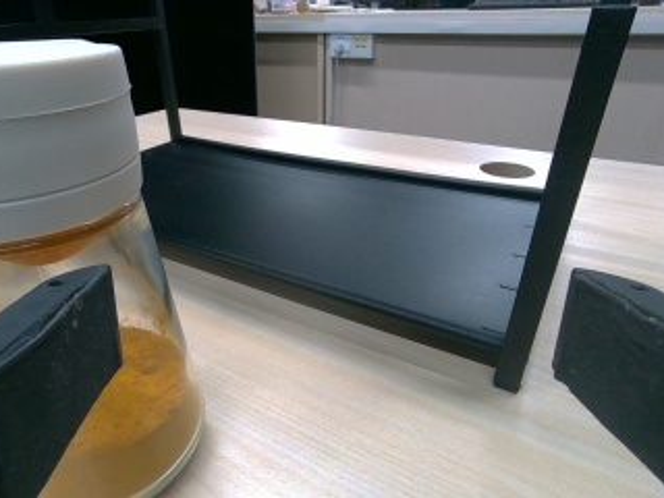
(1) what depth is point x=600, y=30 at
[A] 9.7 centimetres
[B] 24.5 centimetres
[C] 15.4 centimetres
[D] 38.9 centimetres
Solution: A
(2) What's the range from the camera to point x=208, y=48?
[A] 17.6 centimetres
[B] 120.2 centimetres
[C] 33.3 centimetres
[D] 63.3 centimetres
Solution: B
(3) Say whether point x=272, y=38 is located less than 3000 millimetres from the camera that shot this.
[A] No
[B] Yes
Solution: B
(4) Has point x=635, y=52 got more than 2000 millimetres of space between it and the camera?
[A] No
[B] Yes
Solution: A
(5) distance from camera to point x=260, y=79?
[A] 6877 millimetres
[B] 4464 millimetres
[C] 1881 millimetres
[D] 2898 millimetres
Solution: C
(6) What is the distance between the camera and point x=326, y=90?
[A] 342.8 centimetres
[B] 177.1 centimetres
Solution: B
